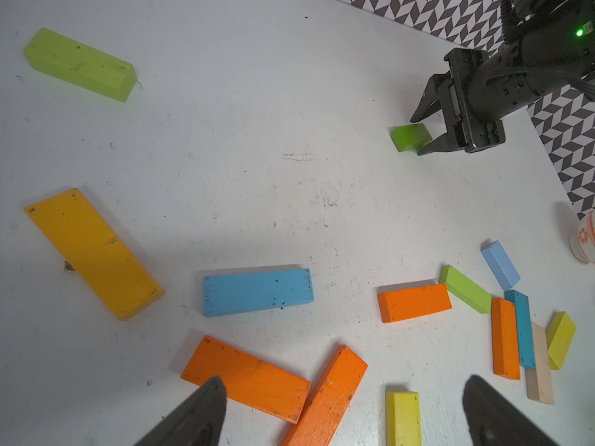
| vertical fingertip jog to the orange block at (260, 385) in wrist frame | 0.09 meters down |
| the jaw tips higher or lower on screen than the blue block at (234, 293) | lower |
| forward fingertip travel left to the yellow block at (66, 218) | 0.10 meters |
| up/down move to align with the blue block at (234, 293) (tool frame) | 0.04 meters down |
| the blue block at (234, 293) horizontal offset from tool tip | 0.08 meters to the left |
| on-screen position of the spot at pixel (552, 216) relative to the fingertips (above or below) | above |
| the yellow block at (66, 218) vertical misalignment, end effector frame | 0.02 meters up |
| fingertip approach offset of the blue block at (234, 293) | 0.10 meters |
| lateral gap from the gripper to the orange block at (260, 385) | 0.06 meters to the left |
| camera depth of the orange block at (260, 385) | 0.19 meters |
